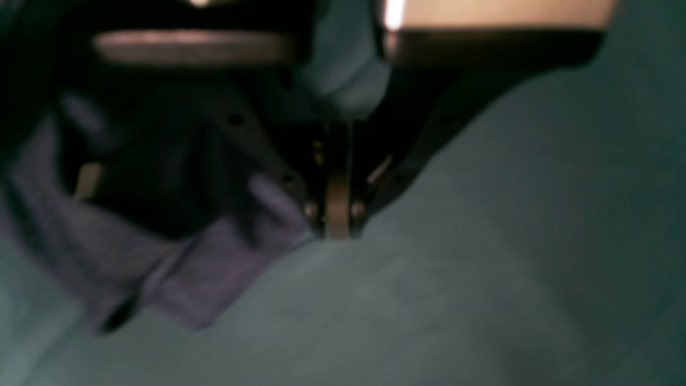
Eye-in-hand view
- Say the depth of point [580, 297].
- 178 millimeters
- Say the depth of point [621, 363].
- 176 millimeters
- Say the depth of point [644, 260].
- 177 millimeters
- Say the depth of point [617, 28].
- 179 millimeters
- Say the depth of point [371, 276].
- 181 millimeters
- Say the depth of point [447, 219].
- 181 millimeters
